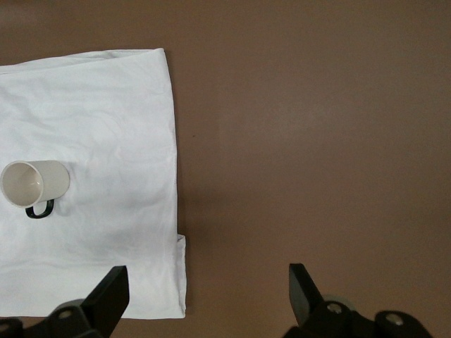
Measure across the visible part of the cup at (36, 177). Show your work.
True span ≈ 10.7 cm
Edges: (17, 205), (48, 160)
Apparent span = sqrt((48 - 17)^2 + (205 - 160)^2) = 55 px
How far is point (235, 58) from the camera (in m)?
0.583
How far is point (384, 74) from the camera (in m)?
0.561
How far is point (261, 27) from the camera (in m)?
0.574
